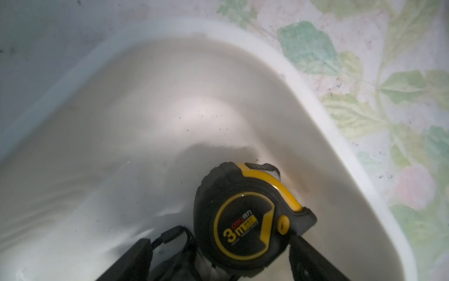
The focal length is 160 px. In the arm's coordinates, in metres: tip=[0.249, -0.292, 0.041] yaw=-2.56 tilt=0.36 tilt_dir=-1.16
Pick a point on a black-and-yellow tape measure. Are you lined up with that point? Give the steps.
Black-and-yellow tape measure: at (250, 216)
Going straight down, the gripper lands at: (219, 239)
Error right in the picture ≈ 0.017 m
Error up in the picture ≈ 0.018 m
Picture right, in the arm's axes = (cos(yaw), sin(yaw)) = (cos(-2.56), sin(-2.56)) = (-0.836, -0.549)
Picture up, in the arm's axes = (-sin(yaw), cos(yaw)) = (0.549, -0.836)
Move = error right × picture right + error up × picture up = 0.017 × (-0.836, -0.549) + 0.018 × (0.549, -0.836) = (-0.004, -0.024) m
Goal = tip + move = (0.249, -0.292) + (-0.004, -0.024) = (0.245, -0.316) m
Length of the move = √((-0.004)² + (-0.024)²) = 0.024 m
Lined up (within 0.02 m)? 0.024 ≥ 0.02, so no
